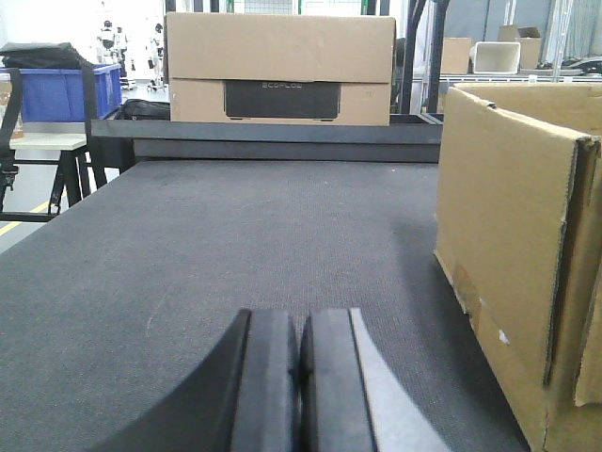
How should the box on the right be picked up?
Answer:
Support it with both hands.
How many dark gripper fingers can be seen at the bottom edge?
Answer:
There are two dark gripper fingers.
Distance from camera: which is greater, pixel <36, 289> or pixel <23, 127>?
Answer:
pixel <23, 127>
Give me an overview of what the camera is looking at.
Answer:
The camera looks across a wide, dark grey surface that is mostly bare, with part of a brown cardboard box on the right. Behind it is a raised dark ledge with another cardboard box on it. Further back there is a blue container on the left and a bright background.
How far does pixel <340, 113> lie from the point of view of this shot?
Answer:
99.5cm
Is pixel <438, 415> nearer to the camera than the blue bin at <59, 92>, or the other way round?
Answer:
pixel <438, 415>
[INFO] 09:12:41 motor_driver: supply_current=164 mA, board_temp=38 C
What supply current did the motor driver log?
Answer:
The motor driver logged a supply current of 164 mA.
